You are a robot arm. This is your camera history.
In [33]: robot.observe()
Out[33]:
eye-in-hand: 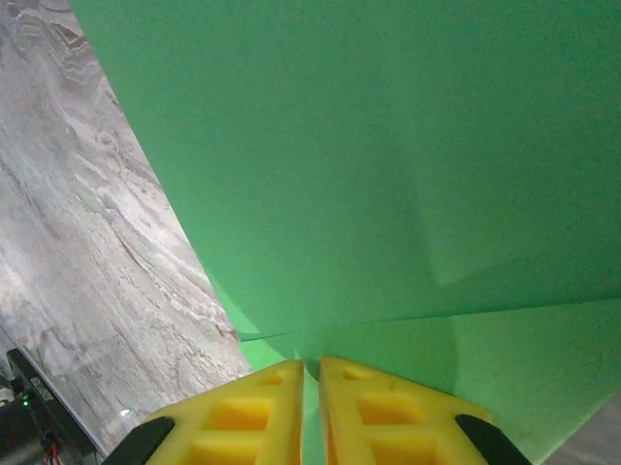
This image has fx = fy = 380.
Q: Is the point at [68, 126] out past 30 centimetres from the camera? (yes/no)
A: No.
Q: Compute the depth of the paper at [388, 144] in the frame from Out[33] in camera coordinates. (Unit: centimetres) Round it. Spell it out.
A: Seven centimetres.
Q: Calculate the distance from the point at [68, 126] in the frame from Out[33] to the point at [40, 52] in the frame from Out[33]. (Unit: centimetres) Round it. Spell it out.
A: Three centimetres.
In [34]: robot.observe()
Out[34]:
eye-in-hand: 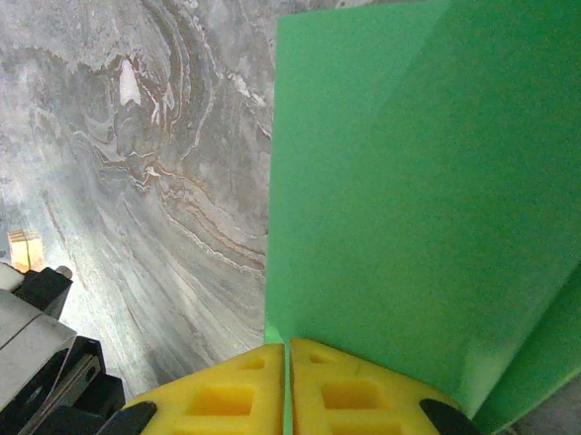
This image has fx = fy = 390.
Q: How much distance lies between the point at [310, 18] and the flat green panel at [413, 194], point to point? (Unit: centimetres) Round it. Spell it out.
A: Four centimetres.
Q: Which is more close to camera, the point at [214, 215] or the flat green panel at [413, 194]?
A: The flat green panel at [413, 194].
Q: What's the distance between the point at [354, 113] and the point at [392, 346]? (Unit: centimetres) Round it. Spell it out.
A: Four centimetres.
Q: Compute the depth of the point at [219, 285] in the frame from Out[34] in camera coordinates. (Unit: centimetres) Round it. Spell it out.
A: Twelve centimetres.
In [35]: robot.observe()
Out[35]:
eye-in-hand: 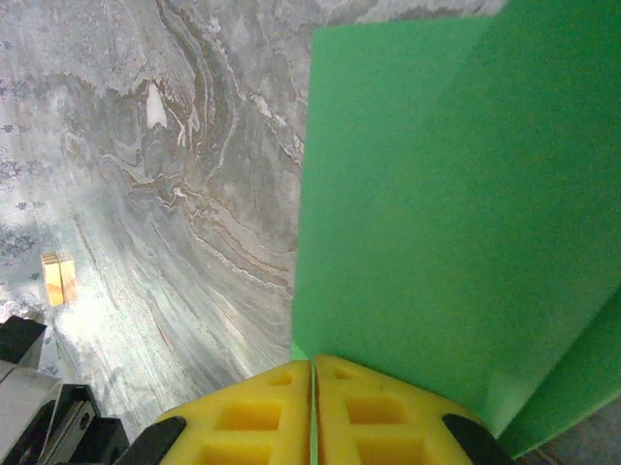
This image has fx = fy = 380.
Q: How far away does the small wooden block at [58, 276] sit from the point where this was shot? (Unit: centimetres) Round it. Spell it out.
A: Forty-six centimetres.
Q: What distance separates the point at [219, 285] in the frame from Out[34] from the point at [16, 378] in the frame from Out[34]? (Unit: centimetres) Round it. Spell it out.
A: Six centimetres.
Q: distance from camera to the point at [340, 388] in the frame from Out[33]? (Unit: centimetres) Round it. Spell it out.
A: Seven centimetres.
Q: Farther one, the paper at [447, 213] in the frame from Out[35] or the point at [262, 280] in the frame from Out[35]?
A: The point at [262, 280] in the frame from Out[35].
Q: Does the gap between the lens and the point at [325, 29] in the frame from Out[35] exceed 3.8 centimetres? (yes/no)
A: Yes.
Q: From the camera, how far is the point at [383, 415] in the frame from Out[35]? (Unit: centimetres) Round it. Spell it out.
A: Seven centimetres.
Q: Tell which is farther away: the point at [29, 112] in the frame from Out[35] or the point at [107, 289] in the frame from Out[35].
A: The point at [29, 112] in the frame from Out[35].
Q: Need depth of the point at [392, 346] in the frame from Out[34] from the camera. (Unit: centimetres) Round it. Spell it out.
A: Seven centimetres.
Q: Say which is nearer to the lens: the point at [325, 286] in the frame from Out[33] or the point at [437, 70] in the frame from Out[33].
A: The point at [437, 70] in the frame from Out[33].
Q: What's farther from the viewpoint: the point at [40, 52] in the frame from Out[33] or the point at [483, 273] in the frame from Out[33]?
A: The point at [40, 52] in the frame from Out[33].
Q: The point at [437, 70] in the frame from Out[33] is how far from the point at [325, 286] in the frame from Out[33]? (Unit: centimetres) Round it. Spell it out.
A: Five centimetres.
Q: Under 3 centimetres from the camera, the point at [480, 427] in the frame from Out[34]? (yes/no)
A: No.
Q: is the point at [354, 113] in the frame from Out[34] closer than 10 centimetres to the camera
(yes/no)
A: Yes.
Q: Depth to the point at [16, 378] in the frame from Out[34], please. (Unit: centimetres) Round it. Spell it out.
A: Eight centimetres.
